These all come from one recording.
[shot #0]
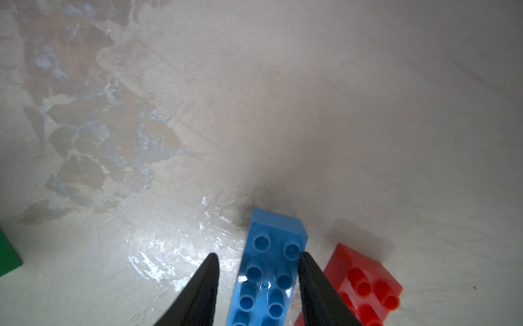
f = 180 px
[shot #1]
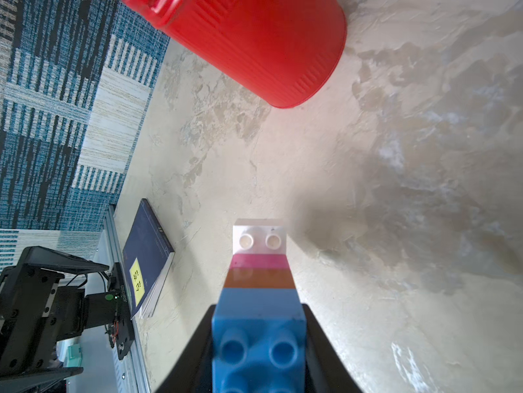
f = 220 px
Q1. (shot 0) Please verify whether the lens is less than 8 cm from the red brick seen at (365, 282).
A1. no

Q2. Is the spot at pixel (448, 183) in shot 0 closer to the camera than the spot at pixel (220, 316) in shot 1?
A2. no

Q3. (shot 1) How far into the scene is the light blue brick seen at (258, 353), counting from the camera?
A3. about 8.3 cm

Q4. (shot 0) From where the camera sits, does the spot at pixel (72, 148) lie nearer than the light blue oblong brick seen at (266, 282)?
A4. no

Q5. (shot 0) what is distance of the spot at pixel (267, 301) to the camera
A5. about 9.4 cm

